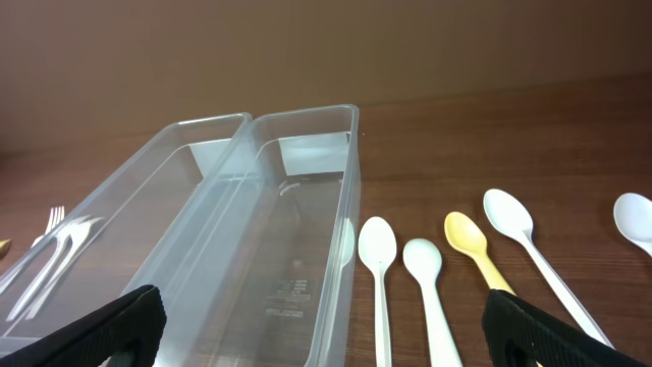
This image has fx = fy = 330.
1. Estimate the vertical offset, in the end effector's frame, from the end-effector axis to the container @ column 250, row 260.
15.1 cm down
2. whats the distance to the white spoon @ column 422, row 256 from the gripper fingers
about 23.8 cm
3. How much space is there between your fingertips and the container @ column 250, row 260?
about 27.3 cm
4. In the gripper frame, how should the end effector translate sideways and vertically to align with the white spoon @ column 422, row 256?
9.2 cm to the right, 12.2 cm down
